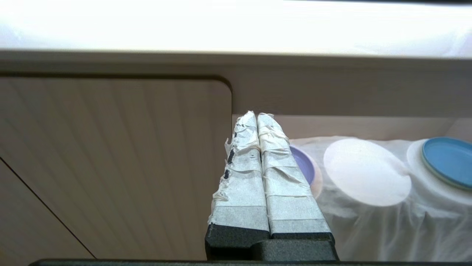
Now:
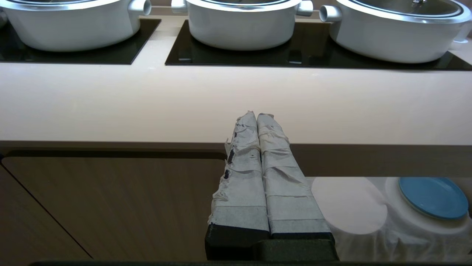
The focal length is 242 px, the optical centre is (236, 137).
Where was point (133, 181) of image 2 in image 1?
[109, 115]
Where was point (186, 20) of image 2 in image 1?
out of view
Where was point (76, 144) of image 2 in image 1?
[29, 55]
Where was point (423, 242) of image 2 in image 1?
[454, 215]
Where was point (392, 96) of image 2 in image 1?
[433, 22]
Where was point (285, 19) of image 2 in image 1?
out of view
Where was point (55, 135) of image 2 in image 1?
[0, 45]
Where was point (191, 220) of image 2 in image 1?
[184, 177]
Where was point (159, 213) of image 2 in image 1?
[145, 167]
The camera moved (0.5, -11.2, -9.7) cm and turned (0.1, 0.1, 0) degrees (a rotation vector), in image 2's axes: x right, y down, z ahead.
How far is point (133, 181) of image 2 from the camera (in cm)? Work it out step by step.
In image 1: (109, 115)
Lens distortion: small
With the camera's turn undone = (109, 115) rotated by (-0.1, -0.1, 0) degrees = (108, 115)
Parallax in y = 115 - 181 = -66 px
Pixels from centre = 115 - 137 = -22 px
Depth = (focal length · move down - pixels from centre · move ahead) / parallax = (242 · (-11.2) - (-22) · (-9.7)) / (-66) = (-2710.4 - 213.4) / (-66) = -2923.8 / (-66) = 44.3 cm
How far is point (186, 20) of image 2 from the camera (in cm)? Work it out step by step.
In image 1: out of view, so can't triangulate
Depth by eye ≈ 83.8 cm
